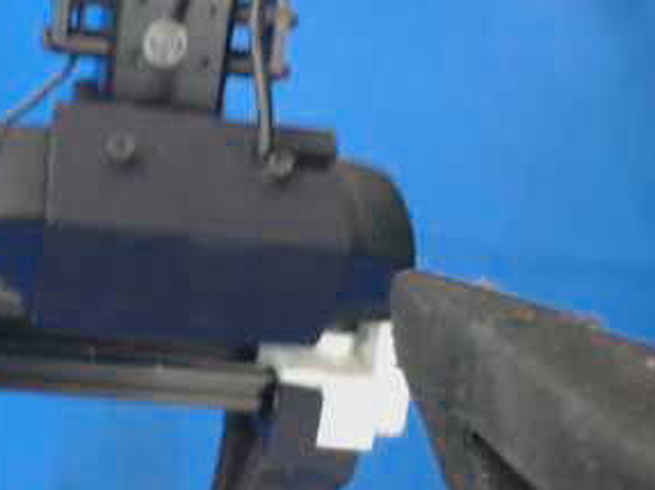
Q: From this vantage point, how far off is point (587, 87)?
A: 27.7 in
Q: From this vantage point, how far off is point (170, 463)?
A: 18.9 in
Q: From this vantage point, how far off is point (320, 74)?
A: 26.0 in
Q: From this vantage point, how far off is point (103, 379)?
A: 12.4 in
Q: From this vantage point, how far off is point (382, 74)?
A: 26.5 in
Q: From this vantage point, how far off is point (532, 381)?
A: 4.4 in
